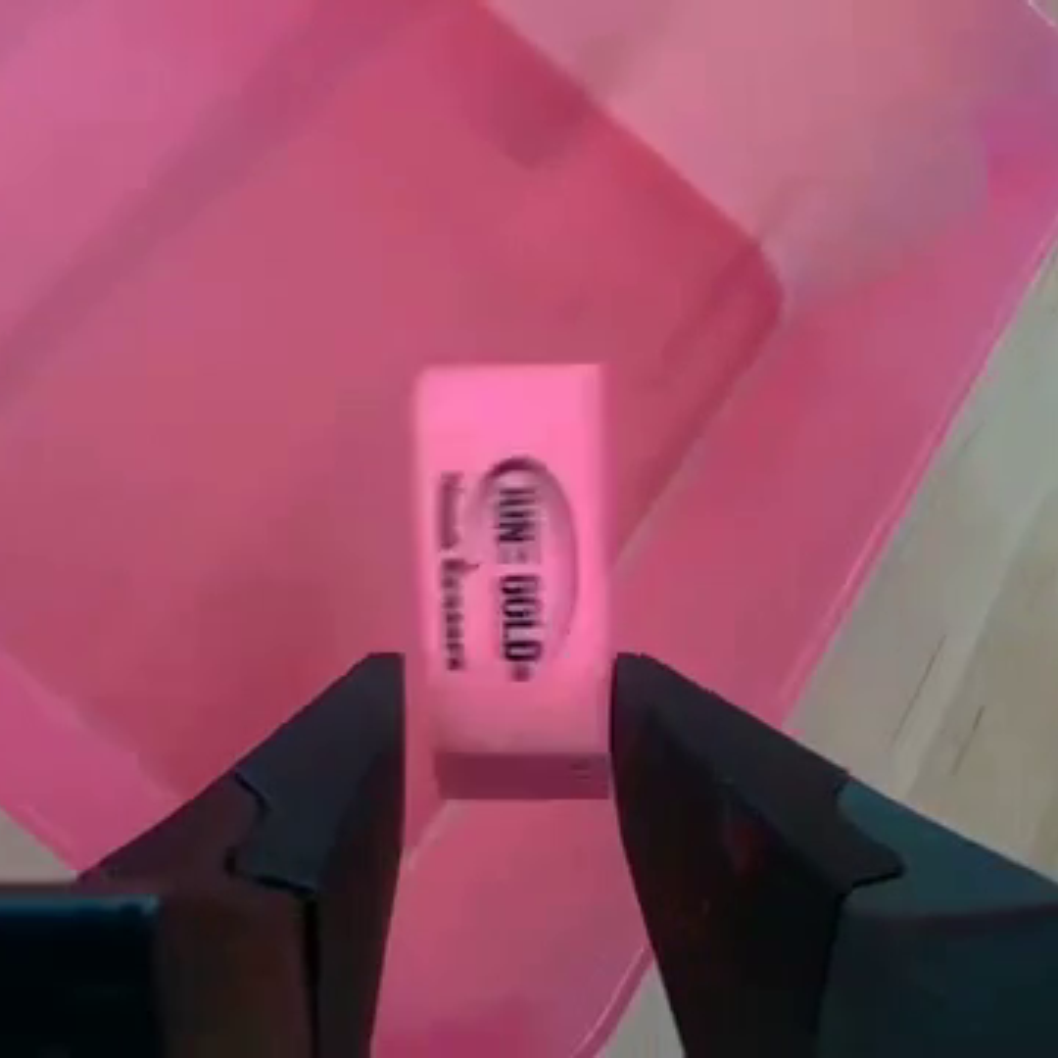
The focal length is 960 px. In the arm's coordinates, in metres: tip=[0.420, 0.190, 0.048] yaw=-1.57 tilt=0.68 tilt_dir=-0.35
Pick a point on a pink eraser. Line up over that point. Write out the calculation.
Pink eraser: pixel (512, 601)
Spot straight below the gripper: (524, 704)
Error right in the image ≈ -0.006 m
Error up in the image ≈ 0.008 m
Image right, in the arm's axes = (cos(yaw), sin(yaw)) = (cos(-1.57), sin(-1.57)) = (0.001, -1.000)
Image up, in the arm's axes = (-sin(yaw), cos(yaw)) = (1.000, 0.001)
Move = error right · image right + error up · image up = -0.006 · (0.001, -1.000) + 0.008 · (1.000, 0.001) = (0.008, 0.006) m
Target = tip + move = (0.420, 0.190) + (0.008, 0.006) = (0.428, 0.196) m
Length of the move = √(0.008² + 0.006²) = 0.010 m
Lined up before the move (within 0.02 m)? 0.010 < 0.02, so yes
